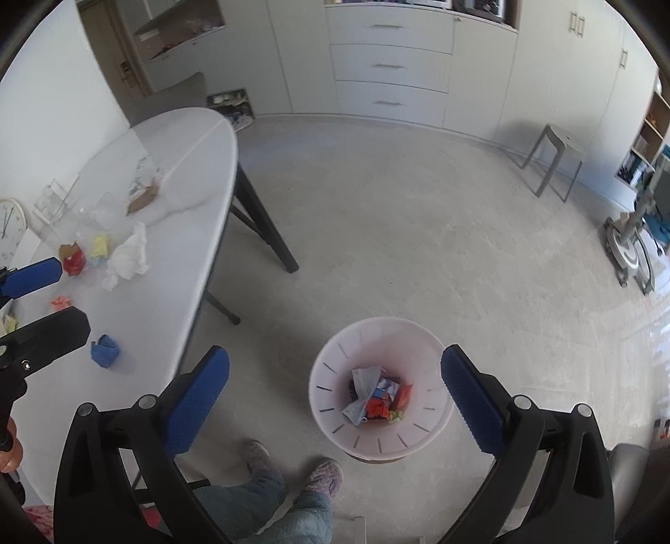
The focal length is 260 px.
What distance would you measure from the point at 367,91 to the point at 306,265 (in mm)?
1361

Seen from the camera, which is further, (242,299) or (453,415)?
(242,299)

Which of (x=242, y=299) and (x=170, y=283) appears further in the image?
(x=242, y=299)

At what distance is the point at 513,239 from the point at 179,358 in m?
1.430

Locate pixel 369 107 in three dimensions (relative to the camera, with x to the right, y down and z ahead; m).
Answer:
(0.266, -1.249, 1.609)

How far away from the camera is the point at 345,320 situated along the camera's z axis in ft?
3.306

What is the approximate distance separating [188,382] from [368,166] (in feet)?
5.094

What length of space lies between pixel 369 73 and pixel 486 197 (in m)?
1.125

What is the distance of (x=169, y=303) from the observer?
0.831 feet

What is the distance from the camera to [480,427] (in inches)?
2.60

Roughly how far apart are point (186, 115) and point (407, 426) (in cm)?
96.5

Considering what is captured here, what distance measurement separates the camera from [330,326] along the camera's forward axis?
1.003 meters

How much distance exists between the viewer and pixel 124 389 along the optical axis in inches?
8.12

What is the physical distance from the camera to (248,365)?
95.1 centimetres

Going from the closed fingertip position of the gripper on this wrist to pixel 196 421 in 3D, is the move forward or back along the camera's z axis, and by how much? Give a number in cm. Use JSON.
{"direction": "back", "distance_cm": 5.8}

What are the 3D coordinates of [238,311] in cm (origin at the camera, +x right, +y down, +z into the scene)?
(-41.9, 15.3, 107.1)

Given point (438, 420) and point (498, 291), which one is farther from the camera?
point (498, 291)

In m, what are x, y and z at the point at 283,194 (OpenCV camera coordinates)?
(-0.283, -0.460, 1.390)

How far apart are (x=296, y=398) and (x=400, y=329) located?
602 millimetres

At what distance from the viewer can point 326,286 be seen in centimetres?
108.7

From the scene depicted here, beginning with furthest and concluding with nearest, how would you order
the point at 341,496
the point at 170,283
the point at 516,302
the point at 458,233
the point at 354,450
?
the point at 458,233 > the point at 516,302 > the point at 341,496 > the point at 354,450 > the point at 170,283

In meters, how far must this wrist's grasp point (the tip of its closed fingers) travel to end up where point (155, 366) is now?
0.222

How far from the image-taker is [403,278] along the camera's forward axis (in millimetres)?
1070

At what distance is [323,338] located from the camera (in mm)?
981

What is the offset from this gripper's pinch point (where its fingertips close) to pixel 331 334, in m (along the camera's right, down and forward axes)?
(-0.012, 0.190, 0.854)

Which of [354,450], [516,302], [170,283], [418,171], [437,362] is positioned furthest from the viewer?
[418,171]

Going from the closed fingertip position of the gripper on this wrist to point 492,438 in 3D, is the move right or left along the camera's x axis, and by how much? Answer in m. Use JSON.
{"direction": "right", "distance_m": 0.048}
